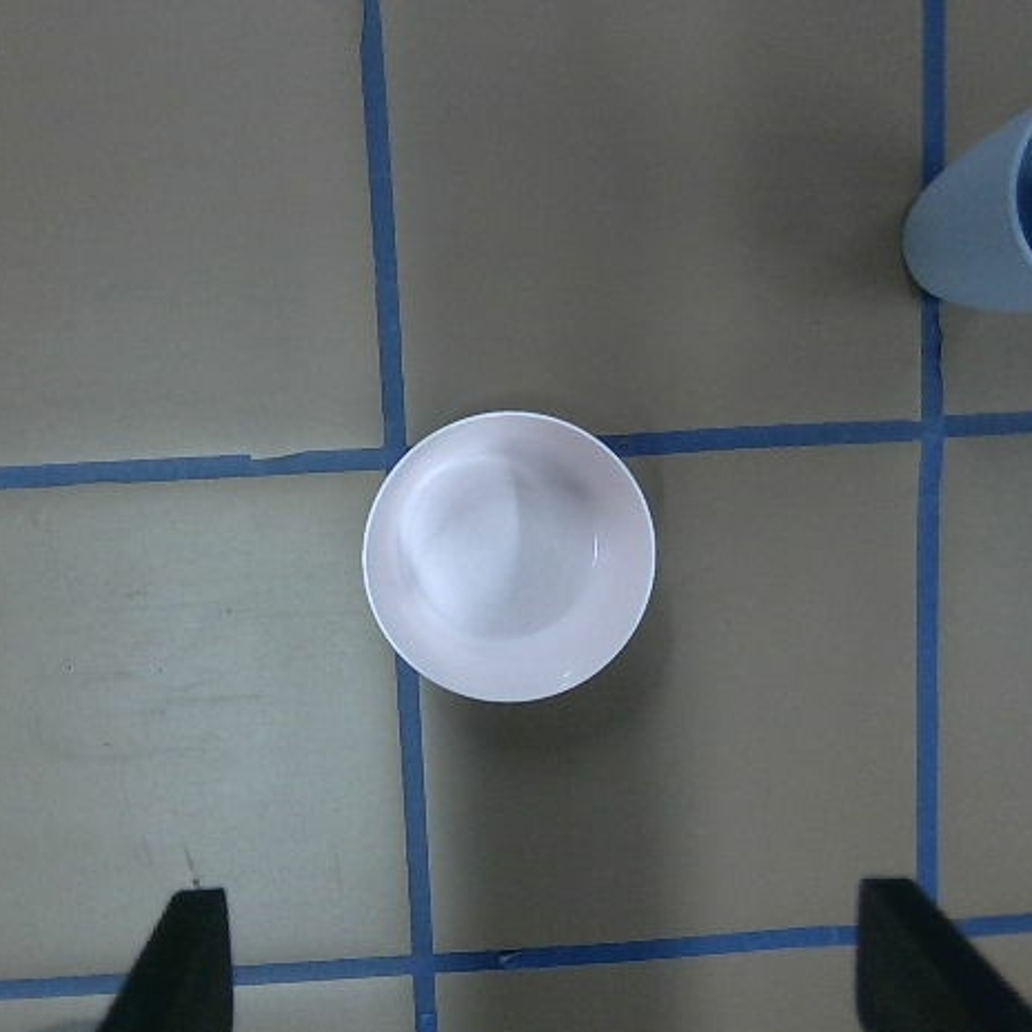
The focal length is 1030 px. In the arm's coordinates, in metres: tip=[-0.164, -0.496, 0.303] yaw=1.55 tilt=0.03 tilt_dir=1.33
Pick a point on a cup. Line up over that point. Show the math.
Cup: pixel (999, 231)
Where the gripper would land: (468, 588)
Offset right in the picture ≈ 0.184 m
Offset up in the picture ≈ 0.140 m
Picture right, in the arm's axes = (cos(yaw), sin(yaw)) = (cos(1.55), sin(1.55)) = (0.021, 1.000)
Picture up, in the arm's axes = (-sin(yaw), cos(yaw)) = (-1.000, 0.021)
Move = offset right × picture right + offset up × picture up = 0.184 × (0.021, 1.000) + 0.140 × (-1.000, 0.021) = (-0.136, 0.187) m
Goal = tip + move = (-0.164, -0.496) + (-0.136, 0.187) = (-0.300, -0.309) m
Length of the move = √((-0.136)² + 0.187²) = 0.231 m
Already lined up (within 0.02 m)? 0.231 ≥ 0.02, so no
